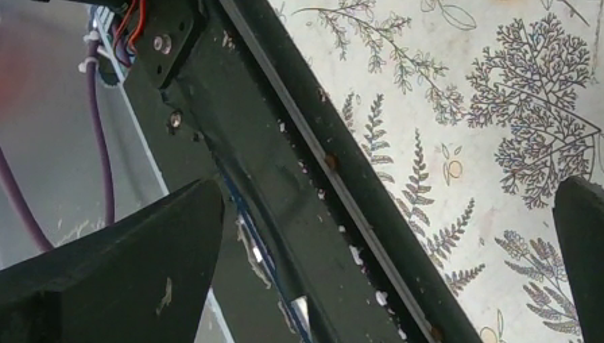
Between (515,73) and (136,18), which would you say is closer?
(515,73)

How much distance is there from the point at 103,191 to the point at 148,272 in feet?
1.400

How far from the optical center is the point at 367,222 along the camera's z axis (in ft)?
1.003

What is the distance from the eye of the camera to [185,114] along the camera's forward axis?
41.5 centimetres

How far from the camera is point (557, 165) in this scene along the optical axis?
0.719ft

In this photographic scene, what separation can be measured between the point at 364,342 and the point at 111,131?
30.1cm

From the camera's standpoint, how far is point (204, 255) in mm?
141

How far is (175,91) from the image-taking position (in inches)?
16.69

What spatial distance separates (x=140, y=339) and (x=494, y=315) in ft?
0.579

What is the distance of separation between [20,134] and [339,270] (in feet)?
1.586

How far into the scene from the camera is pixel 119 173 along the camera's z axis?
494 mm

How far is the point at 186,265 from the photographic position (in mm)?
131

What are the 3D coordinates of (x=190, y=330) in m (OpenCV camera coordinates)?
(-0.023, 0.034, 0.135)

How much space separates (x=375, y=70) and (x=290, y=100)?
7.2cm

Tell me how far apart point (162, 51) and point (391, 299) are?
9.64 inches

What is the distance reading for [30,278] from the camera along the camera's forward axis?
0.299 ft

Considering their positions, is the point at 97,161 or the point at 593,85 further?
the point at 97,161

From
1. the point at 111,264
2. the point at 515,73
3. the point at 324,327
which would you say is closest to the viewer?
the point at 111,264

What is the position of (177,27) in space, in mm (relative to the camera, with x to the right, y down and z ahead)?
(-85, -100, 413)

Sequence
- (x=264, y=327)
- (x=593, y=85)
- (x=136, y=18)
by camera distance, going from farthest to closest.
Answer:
(x=136, y=18) > (x=264, y=327) > (x=593, y=85)

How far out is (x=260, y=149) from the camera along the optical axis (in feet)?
1.176

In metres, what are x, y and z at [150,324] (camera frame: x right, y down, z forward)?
(-0.027, 0.027, 0.113)

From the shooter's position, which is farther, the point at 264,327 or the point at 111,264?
the point at 264,327
